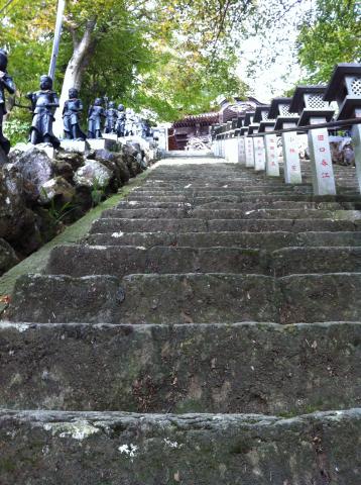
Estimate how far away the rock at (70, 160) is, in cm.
459.8
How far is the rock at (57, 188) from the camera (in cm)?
357.2
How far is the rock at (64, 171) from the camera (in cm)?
412.1
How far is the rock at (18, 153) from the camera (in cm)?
445.5
